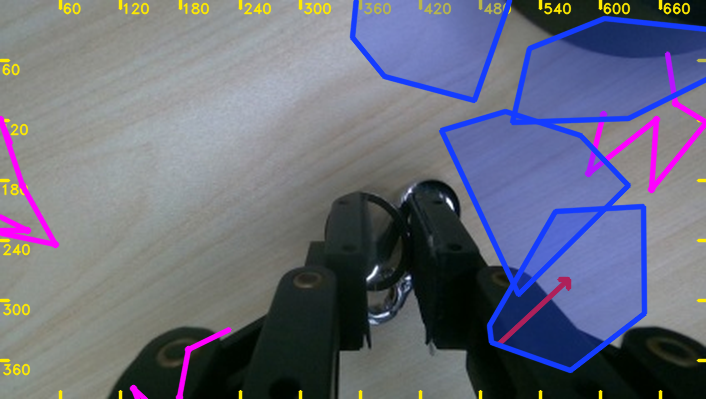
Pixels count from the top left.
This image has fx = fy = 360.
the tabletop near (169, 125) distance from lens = 4.2 inches.
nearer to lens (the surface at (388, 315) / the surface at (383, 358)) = The surface at (388, 315).
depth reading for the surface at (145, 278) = 4.5 inches.
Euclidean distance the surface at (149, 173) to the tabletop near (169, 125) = 0.6 inches.
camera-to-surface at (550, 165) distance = 4.7 inches.
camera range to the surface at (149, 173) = 4.3 inches.
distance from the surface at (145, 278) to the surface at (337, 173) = 2.7 inches.
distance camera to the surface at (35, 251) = 4.3 inches.
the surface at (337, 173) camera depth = 4.5 inches.
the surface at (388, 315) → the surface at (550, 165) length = 2.9 inches.
